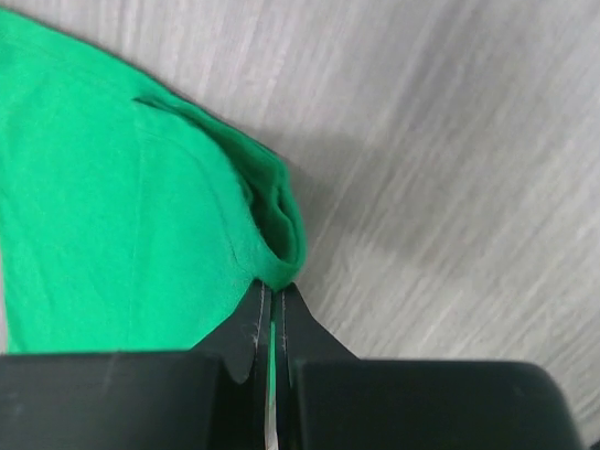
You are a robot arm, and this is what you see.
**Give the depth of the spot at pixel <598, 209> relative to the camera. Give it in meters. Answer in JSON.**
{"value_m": 0.160}

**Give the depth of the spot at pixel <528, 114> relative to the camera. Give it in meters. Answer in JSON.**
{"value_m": 0.159}

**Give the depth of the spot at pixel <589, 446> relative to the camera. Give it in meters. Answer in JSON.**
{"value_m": 0.194}

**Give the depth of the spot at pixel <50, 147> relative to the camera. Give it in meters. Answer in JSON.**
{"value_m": 0.269}

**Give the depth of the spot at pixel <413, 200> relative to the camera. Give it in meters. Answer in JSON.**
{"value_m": 0.188}

